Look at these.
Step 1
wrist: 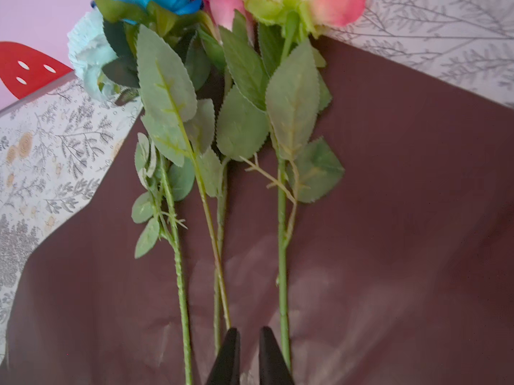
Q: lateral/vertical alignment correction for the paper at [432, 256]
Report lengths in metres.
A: 0.099 right / 0.006 up
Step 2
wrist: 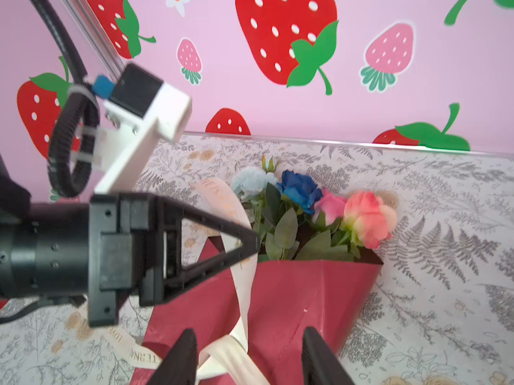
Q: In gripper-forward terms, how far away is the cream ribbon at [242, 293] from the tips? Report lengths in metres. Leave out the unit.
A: 0.081
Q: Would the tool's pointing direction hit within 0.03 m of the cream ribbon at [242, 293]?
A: no
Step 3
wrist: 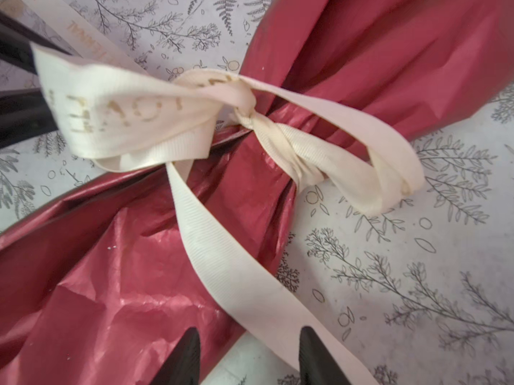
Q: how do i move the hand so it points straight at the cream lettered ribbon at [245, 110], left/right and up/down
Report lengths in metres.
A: 0.000 left / 0.075 up
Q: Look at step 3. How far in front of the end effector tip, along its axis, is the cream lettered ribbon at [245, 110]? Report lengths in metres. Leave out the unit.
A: 0.042
